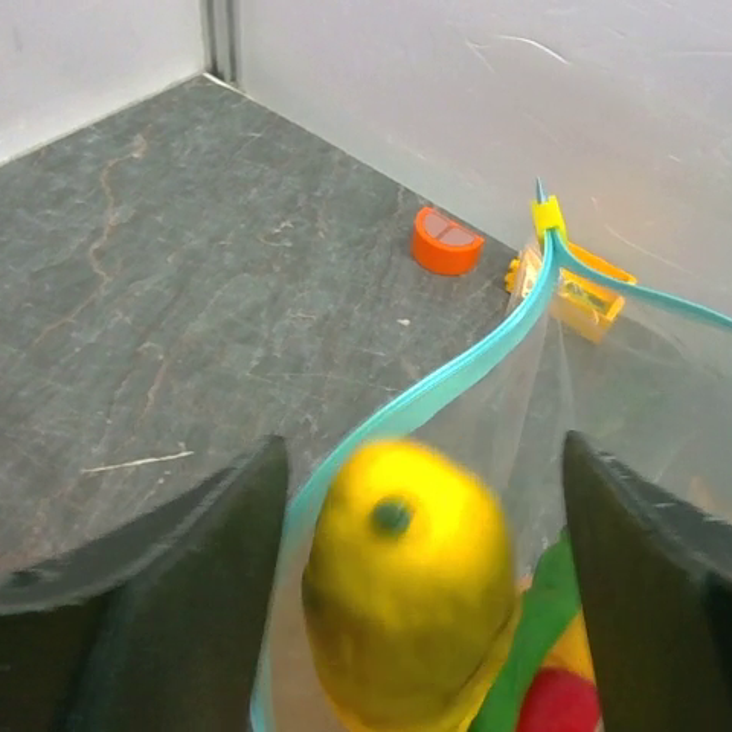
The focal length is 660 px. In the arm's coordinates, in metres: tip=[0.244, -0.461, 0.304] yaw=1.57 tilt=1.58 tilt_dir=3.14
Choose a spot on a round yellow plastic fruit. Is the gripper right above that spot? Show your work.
Round yellow plastic fruit: at (410, 598)
Going straight down, the gripper lands at: (341, 724)
Offset right in the image: about -0.004 m
Offset up in the image: about -0.035 m (as if seen from straight overhead; perspective puts the point's pixel above the landing spot)
Image right, in the arm's axes = (cos(yaw), sin(yaw)) = (cos(1.57), sin(1.57)) = (0.001, 1.000)
Image up, in the arm's axes = (-sin(yaw), cos(yaw)) = (-1.000, 0.001)
Move = offset right * image right + offset up * image up = -0.004 * (0.001, 1.000) + (-0.035) * (-1.000, 0.001) = (0.035, -0.004) m
New position = tip + move = (0.244, -0.461) + (0.035, -0.004) = (0.279, -0.465) m
Distance to move = sqrt(0.035^2 + (-0.004)^2) = 0.035 m
Lined up (within 0.02 m)? 0.035 >= 0.02, so no
